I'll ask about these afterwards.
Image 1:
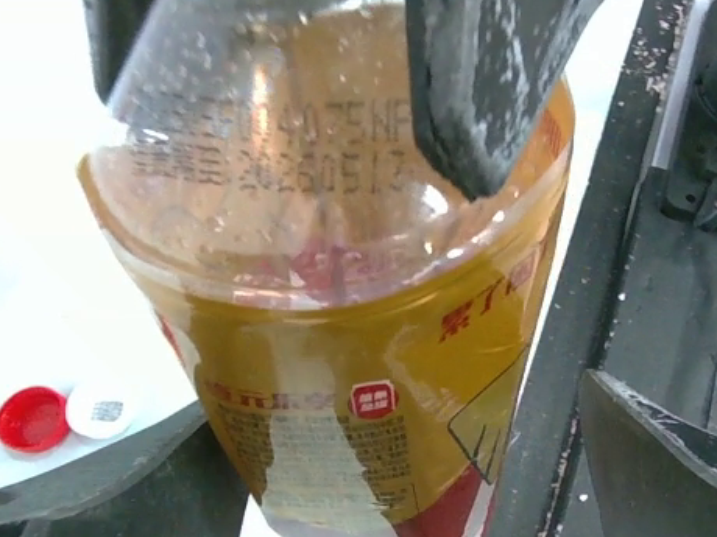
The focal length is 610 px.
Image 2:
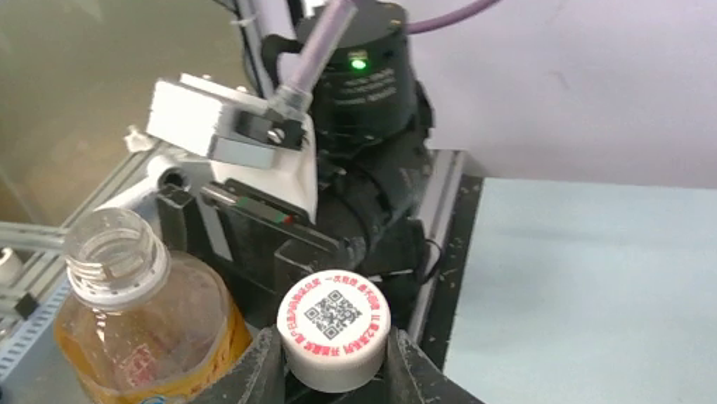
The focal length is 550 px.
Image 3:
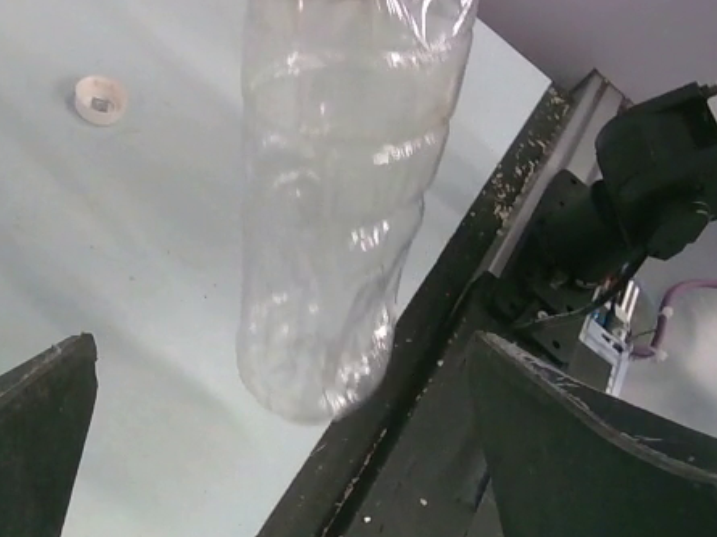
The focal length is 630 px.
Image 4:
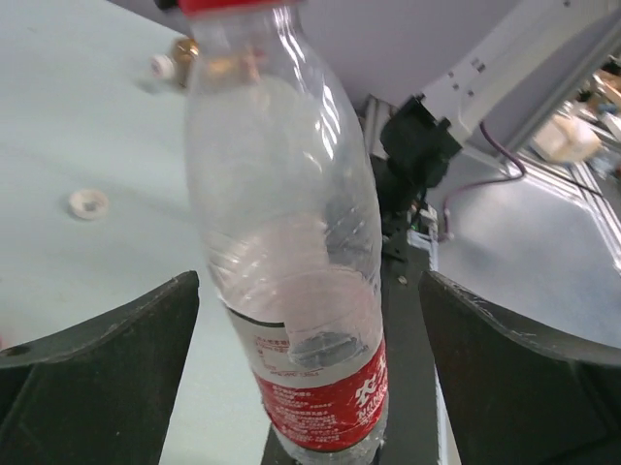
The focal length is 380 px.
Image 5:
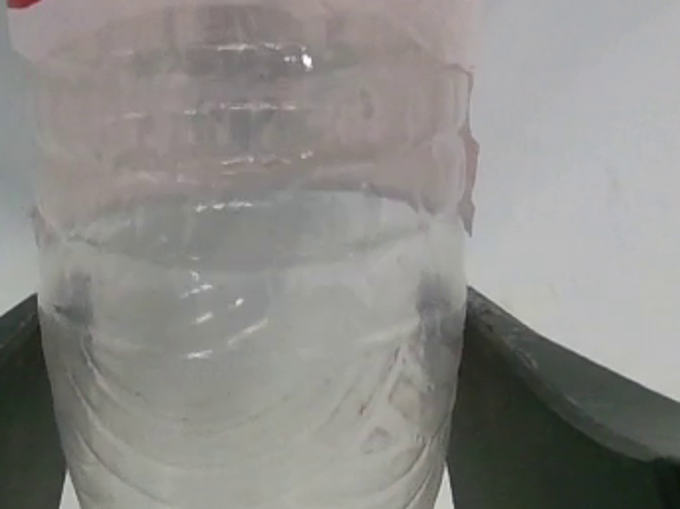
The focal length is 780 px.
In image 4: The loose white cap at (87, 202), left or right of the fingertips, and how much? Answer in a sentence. The sideways correction needed to align the end effector with the loose white cap at (87, 202) is 22.2 centimeters left.
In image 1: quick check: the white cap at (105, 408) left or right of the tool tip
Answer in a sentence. To reach the white cap at (105, 408), the hand has to go left.
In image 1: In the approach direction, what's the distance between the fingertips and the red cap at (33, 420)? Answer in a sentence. The forward distance from the fingertips along the approach axis to the red cap at (33, 420) is 7.0 centimeters.
